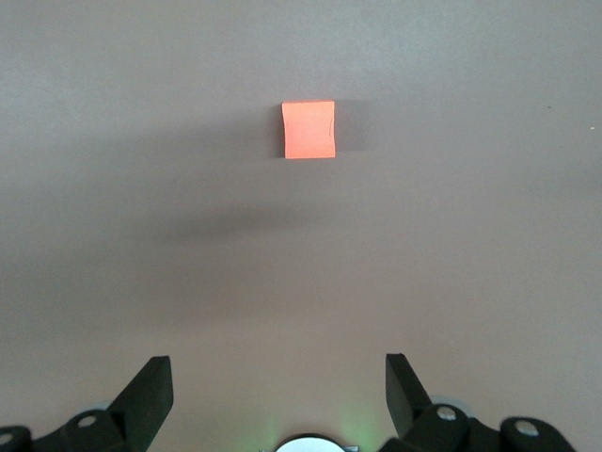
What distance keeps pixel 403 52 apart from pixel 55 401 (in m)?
0.805

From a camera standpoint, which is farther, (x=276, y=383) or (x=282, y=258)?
(x=276, y=383)

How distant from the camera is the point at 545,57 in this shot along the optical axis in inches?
16.99

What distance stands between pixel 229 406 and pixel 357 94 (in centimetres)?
56.2

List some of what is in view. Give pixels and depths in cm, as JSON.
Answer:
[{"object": "orange block", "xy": [309, 128], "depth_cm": 42.7}]

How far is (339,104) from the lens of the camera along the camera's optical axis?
45.7cm

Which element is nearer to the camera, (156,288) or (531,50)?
(531,50)

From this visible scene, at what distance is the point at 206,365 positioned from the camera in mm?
616

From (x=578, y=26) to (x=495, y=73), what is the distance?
99 mm

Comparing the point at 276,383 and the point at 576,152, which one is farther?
the point at 276,383

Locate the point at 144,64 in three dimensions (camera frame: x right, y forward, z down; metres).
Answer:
(-0.195, 0.443, -0.200)

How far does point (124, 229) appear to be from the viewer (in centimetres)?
52.5

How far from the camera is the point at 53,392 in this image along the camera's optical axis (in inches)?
25.39

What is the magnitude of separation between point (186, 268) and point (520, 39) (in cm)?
53.1

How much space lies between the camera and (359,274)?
545 mm

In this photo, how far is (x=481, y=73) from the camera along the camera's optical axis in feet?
1.442

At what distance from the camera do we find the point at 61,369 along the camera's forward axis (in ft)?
2.051

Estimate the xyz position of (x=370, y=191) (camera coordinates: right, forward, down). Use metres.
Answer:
(0.091, 0.498, -0.049)
